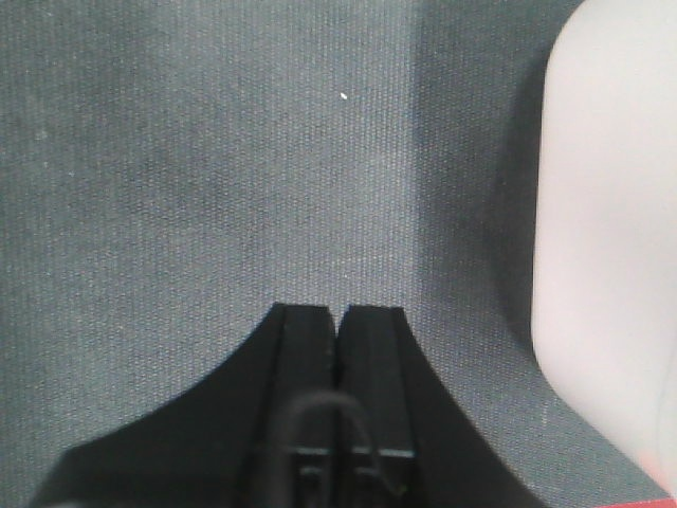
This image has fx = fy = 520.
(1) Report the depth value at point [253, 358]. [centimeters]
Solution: Somewhere near 9.0 cm.
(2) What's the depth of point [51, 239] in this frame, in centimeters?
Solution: Roughly 20.6 cm from the viewpoint.
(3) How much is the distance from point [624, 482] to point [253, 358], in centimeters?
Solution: Roughly 27.1 cm.
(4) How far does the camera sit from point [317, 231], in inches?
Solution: 9.0 in.
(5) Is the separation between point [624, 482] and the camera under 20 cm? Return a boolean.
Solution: False
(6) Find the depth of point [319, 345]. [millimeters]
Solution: Estimated at 97 mm.
